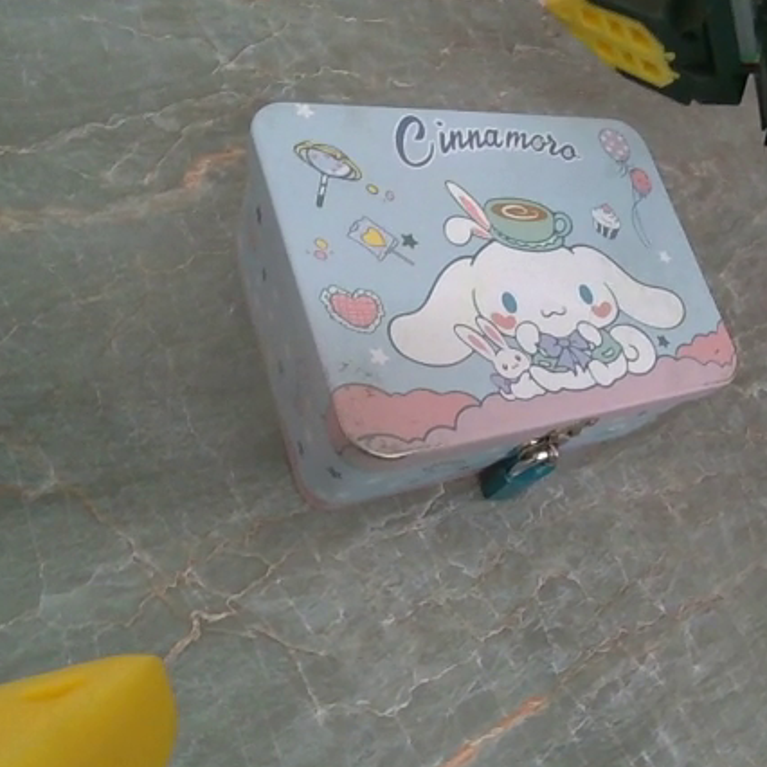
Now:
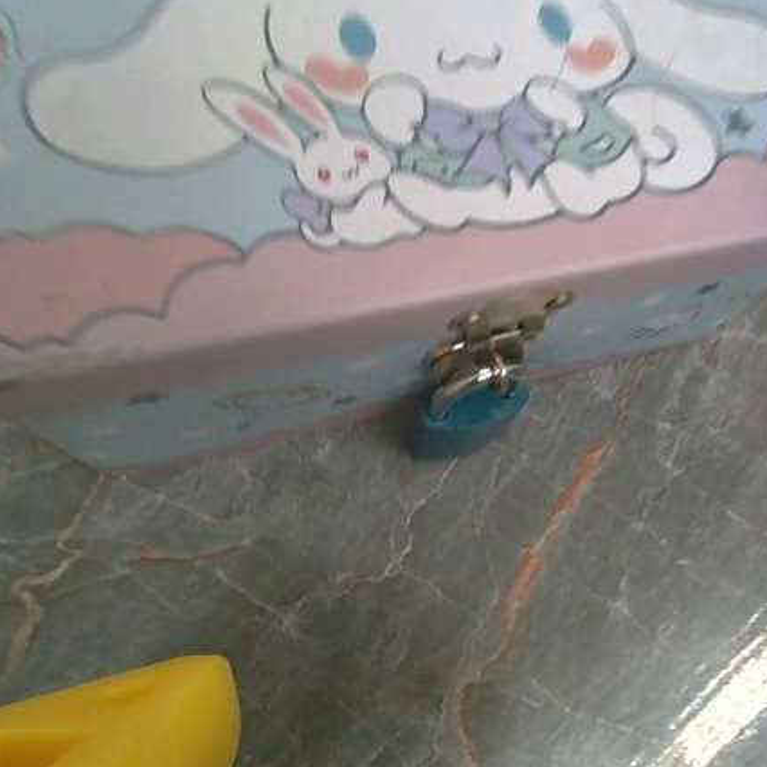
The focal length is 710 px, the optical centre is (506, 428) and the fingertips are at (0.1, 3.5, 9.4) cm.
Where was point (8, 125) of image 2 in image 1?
[385, 345]
